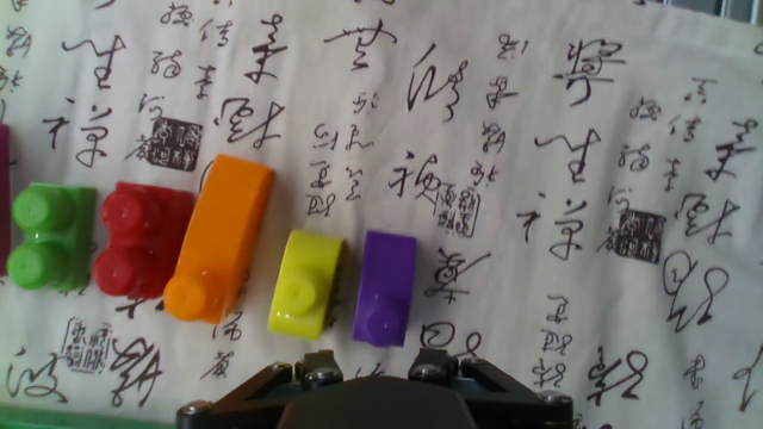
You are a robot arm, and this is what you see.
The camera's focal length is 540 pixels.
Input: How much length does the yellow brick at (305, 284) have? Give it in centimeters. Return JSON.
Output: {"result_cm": 5.9}
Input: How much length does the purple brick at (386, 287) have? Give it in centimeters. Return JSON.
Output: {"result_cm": 6.7}
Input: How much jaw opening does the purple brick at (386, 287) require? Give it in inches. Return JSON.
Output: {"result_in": 1.2}
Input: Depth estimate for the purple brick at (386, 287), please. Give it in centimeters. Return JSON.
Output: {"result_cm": 30.6}
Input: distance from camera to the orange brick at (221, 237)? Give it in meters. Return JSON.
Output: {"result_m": 0.304}
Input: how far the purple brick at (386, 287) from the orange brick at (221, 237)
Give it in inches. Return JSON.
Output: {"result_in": 3.8}
